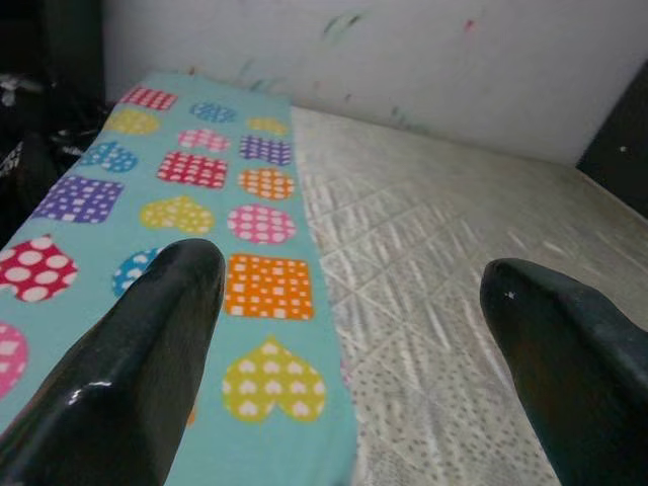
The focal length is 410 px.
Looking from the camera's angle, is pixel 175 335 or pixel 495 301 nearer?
pixel 175 335

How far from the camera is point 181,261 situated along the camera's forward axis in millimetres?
86

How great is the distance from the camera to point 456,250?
913mm

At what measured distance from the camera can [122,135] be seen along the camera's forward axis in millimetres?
921

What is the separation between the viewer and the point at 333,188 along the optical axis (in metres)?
0.999

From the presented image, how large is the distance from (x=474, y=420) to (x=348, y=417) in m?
0.180

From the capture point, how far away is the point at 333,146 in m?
1.220

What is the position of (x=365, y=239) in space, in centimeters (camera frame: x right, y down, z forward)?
(7.6, -0.9, 85.4)

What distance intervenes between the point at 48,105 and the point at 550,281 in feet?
3.960

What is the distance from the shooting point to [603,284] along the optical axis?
976mm

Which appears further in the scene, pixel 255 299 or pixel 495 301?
pixel 255 299

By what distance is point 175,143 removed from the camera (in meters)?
0.958

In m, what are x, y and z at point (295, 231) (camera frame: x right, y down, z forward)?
(-0.064, -0.024, 0.806)

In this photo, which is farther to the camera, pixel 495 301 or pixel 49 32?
pixel 49 32

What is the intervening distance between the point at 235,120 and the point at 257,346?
78.3 cm

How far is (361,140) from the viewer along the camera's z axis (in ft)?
4.355

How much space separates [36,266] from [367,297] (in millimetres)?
493
